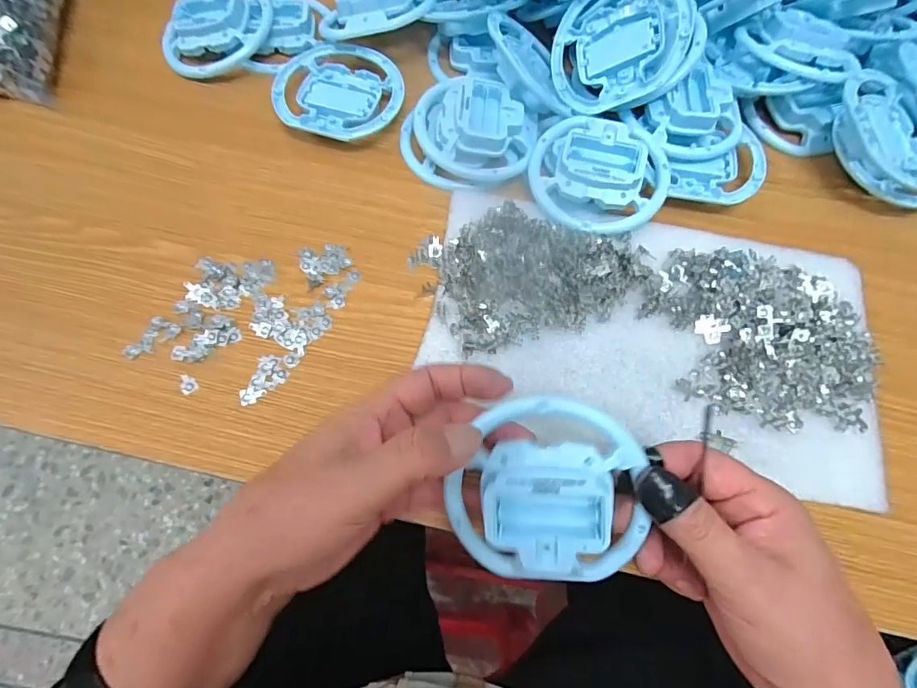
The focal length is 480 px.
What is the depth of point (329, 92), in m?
0.395
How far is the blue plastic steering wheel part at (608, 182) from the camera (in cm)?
35.9
